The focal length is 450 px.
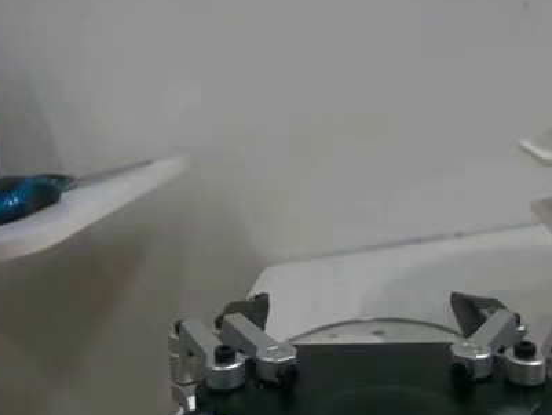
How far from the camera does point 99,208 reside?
0.446m

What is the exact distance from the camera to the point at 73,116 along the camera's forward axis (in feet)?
2.541

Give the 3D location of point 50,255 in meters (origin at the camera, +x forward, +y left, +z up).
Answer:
(0.868, 0.399, -0.085)

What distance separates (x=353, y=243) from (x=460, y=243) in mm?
170

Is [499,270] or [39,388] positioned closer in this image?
[499,270]

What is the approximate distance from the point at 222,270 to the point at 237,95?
29.7 centimetres

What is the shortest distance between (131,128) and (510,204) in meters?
0.610

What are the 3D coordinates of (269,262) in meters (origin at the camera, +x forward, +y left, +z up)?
(0.775, 0.009, -0.092)

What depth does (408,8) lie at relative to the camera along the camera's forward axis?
60.9 centimetres

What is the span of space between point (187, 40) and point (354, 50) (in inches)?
9.89

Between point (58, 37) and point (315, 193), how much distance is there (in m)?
0.467

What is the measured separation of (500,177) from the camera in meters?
0.647

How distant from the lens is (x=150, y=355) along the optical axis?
88.4 cm

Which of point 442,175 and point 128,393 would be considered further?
point 128,393

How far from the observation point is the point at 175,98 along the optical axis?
2.385 feet

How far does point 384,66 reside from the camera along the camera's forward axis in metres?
0.639

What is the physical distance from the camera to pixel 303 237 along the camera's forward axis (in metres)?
0.748

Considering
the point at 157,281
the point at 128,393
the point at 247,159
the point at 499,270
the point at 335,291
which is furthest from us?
the point at 128,393

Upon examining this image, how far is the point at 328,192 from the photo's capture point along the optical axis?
0.715 metres

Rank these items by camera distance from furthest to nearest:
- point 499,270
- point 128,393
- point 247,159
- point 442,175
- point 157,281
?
point 128,393, point 157,281, point 247,159, point 442,175, point 499,270

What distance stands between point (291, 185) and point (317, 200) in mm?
48

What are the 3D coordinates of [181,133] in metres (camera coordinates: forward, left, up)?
(0.742, 0.148, 0.118)

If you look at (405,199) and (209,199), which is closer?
(405,199)
